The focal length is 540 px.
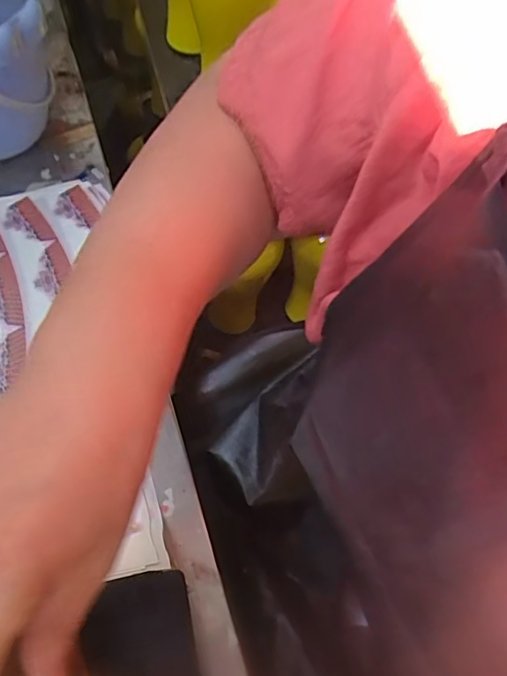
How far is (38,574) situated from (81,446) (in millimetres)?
48

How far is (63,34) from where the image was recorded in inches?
26.67

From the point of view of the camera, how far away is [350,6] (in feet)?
0.840

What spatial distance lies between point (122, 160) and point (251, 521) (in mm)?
835

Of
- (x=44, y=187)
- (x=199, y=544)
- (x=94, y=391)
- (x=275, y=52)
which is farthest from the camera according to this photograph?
(x=44, y=187)

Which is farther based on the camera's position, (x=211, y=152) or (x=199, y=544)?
(x=199, y=544)

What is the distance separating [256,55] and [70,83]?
0.428 meters

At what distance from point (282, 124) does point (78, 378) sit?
6.08 inches

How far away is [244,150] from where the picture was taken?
300mm

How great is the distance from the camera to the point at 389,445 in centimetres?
24.4

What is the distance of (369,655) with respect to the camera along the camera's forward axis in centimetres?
30.4

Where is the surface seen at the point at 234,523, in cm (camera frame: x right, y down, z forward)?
(-1.6, 15.9, 43.6)

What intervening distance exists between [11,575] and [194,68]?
0.758 meters

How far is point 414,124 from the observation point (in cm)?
25.1

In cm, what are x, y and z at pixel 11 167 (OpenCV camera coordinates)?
(-24.4, -15.8, 56.4)

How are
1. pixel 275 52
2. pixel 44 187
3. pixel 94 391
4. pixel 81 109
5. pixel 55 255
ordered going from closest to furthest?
pixel 94 391 < pixel 275 52 < pixel 55 255 < pixel 44 187 < pixel 81 109

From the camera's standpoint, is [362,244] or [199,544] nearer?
[362,244]

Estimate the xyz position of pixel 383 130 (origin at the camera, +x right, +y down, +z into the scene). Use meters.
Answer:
(0.047, -0.074, 0.251)

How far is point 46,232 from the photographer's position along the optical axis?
50.5 centimetres

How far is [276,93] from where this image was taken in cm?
28.1

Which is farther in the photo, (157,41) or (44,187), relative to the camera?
(157,41)

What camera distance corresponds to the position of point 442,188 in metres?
0.246

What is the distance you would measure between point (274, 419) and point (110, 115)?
731mm
